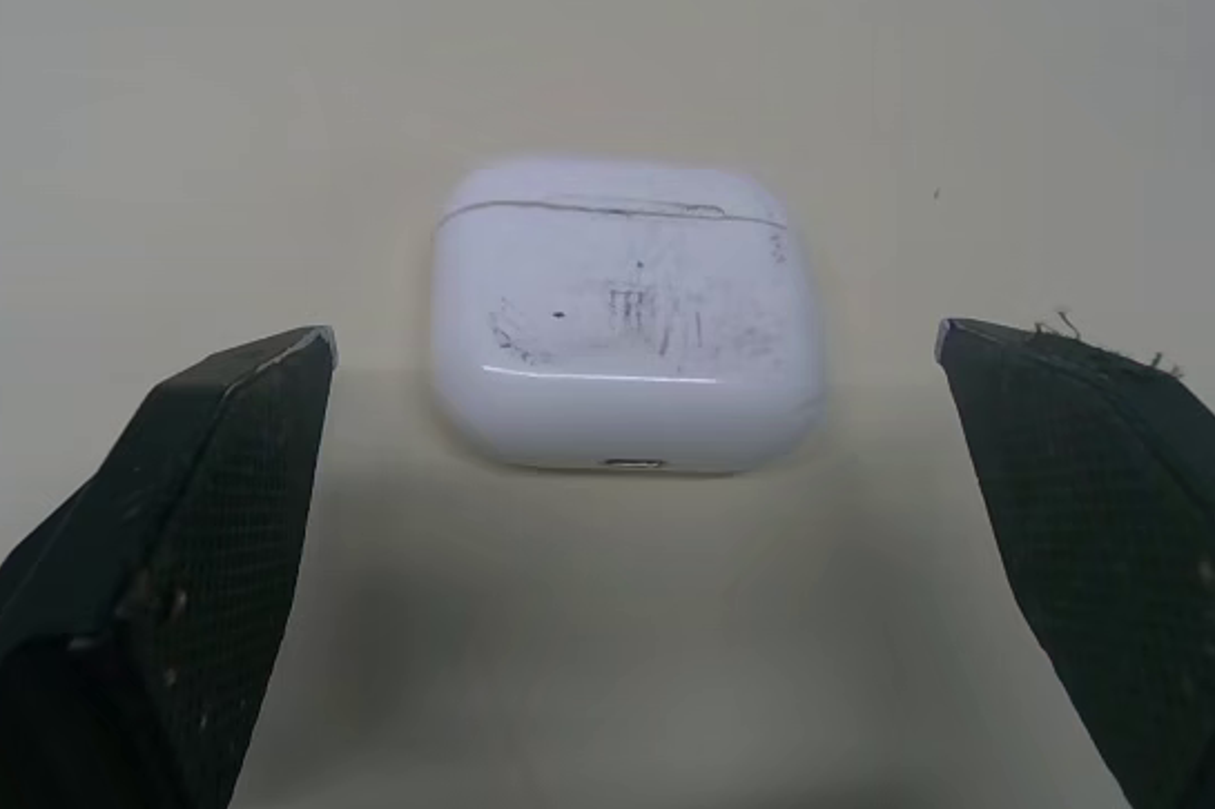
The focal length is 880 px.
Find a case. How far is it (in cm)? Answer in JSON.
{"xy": [629, 313], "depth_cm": 10.4}
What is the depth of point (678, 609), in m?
0.106
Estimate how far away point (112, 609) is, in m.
0.056
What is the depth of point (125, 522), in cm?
6.1
